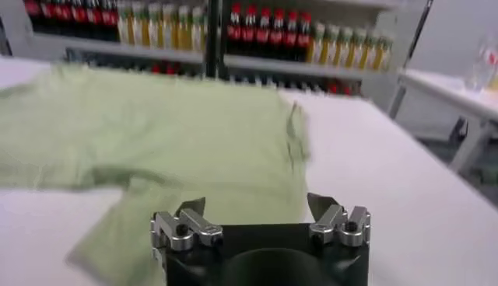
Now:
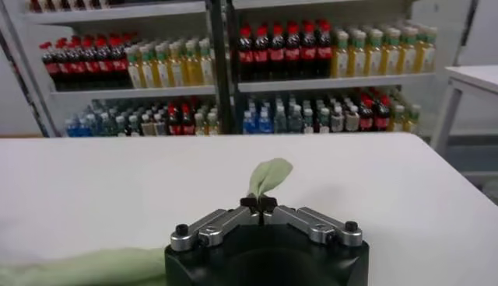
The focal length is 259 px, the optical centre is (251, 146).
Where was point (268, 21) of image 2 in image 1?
[257, 4]
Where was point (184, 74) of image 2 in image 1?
[173, 38]
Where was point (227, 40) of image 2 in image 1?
[220, 13]
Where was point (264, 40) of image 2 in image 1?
[253, 20]
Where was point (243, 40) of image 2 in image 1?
[233, 16]
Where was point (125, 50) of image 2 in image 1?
[117, 3]
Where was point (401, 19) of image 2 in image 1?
[367, 26]
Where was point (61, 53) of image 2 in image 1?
out of view
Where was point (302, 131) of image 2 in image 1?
hidden
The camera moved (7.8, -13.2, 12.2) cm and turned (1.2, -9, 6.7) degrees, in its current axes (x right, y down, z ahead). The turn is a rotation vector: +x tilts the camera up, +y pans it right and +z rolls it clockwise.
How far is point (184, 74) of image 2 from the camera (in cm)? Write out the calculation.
Match in image 1: (173, 38)
Lens distortion: small
Without the rotation = (173, 38) rotated by (-1.2, 9, -6.7) degrees = (205, 55)
Parallax in x = 205 - 184 = 21 px
Pixels from centre = 205 - 251 = -46 px
Depth = (focal length * move right - pixels from centre * move ahead) / parallax = (259 * 7.8 - (-46) * 12.2) / 21 = (2020.2 - (-561.2)) / 21 = 2581.4 / 21 = 122.9 cm
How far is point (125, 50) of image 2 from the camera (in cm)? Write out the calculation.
Match in image 1: (117, 3)
Lens distortion: small
Without the rotation = (117, 3) rotated by (-1.2, 9, -6.7) degrees = (152, 32)
Parallax in x = 152 - 125 = 27 px
Pixels from centre = 152 - 251 = -99 px
Depth = (focal length * move right - pixels from centre * move ahead) / parallax = (259 * 7.8 - (-99) * 12.2) / 27 = (2020.2 - (-1207.8)) / 27 = 3228 / 27 = 119.6 cm
